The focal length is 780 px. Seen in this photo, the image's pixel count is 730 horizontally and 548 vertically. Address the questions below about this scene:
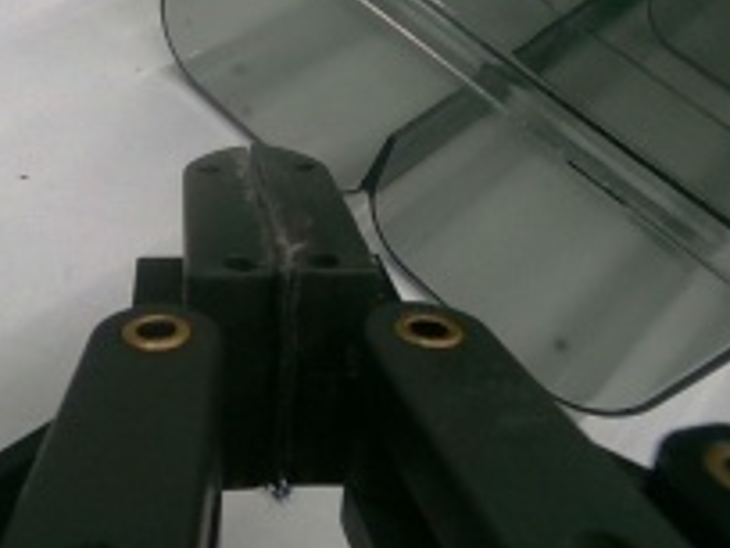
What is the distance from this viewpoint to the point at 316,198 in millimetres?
103

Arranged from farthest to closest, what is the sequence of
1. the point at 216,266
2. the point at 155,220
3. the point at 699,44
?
the point at 699,44 > the point at 155,220 > the point at 216,266

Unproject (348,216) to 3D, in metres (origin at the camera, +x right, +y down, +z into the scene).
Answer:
(-0.002, -0.007, 0.100)

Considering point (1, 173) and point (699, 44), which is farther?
point (699, 44)

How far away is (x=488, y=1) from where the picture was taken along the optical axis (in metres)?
0.22

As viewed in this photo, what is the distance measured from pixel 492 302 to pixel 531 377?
7.4 cm

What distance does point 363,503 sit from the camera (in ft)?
0.28

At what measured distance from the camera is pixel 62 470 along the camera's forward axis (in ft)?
0.19

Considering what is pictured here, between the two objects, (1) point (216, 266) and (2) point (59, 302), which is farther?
(2) point (59, 302)

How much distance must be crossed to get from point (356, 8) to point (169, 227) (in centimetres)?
5.2

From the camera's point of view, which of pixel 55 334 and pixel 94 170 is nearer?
pixel 55 334

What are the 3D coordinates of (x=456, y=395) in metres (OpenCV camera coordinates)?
(0.008, 0.011, 0.072)

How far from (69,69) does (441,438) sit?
129mm

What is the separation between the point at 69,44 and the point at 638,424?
138mm

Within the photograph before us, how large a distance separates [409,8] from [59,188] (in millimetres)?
71

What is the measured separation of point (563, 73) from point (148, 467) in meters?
0.17

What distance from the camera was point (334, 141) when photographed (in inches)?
5.94

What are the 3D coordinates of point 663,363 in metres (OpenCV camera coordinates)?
(0.045, 0.014, 0.131)

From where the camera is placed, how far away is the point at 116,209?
142 mm

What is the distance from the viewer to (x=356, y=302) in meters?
0.09

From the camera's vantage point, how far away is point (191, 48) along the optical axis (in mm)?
160

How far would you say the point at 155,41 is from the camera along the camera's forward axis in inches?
6.75

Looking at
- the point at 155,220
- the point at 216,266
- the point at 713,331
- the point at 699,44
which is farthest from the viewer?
the point at 699,44
